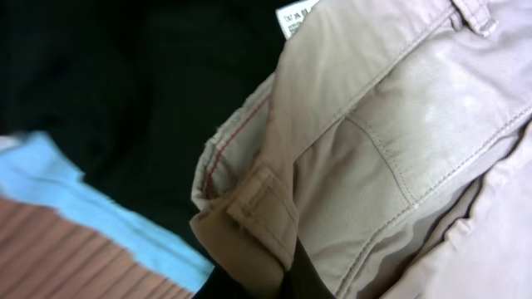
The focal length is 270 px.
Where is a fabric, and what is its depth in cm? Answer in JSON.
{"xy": [346, 156], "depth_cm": 11.5}
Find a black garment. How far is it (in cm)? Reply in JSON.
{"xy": [130, 73], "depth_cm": 12.5}
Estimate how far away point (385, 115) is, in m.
0.114
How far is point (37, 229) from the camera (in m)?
0.158
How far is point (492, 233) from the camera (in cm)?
11.6
